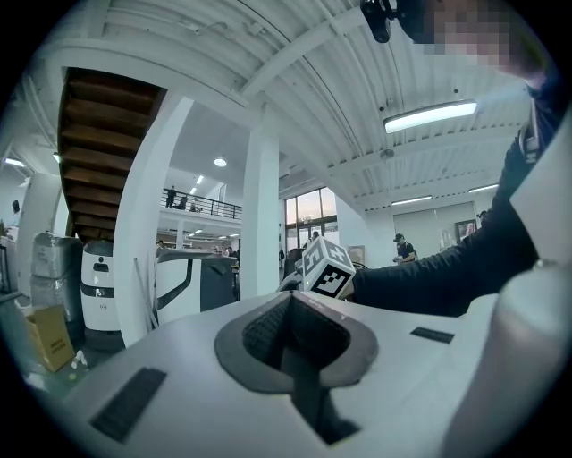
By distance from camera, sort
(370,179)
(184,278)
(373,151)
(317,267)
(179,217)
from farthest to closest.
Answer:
(179,217)
(370,179)
(373,151)
(184,278)
(317,267)

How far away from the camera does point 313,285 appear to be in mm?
189

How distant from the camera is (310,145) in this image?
1.862 meters

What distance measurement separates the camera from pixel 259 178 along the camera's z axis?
1.016m

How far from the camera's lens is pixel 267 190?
106.5cm

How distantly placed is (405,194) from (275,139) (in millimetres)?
3944

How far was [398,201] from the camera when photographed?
3188 millimetres

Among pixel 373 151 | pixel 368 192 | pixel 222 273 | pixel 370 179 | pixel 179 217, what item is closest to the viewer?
pixel 222 273

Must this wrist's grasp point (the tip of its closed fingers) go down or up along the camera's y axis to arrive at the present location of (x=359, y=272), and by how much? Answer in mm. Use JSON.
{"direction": "down", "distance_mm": 34}

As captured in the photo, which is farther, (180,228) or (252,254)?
(180,228)

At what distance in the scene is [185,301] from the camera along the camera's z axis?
84.1cm

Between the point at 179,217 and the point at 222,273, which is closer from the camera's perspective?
the point at 222,273

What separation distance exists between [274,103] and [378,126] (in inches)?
53.79

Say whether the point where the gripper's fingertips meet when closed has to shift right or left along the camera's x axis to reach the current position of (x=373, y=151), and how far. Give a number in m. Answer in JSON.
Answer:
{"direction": "right", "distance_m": 1.394}

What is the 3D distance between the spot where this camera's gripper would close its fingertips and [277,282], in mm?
981

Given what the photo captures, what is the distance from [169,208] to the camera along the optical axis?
424.6 centimetres

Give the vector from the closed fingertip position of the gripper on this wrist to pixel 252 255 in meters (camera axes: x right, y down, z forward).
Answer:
(-0.272, 0.165, 0.830)

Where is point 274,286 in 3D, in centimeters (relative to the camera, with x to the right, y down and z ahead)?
(-11.0, 47.1, 97.6)

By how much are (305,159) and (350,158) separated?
36.45 inches

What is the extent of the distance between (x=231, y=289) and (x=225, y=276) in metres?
0.137

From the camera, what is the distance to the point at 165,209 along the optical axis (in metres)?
4.140

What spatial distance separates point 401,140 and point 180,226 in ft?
23.892

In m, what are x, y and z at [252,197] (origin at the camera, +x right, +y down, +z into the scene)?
(-0.291, -0.220, 1.038)

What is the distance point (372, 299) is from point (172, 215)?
635.4cm

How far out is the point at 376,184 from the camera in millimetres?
3009

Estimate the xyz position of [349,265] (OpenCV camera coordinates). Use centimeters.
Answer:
(9.2, 6.2, 19.4)

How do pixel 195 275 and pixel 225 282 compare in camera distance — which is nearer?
pixel 195 275
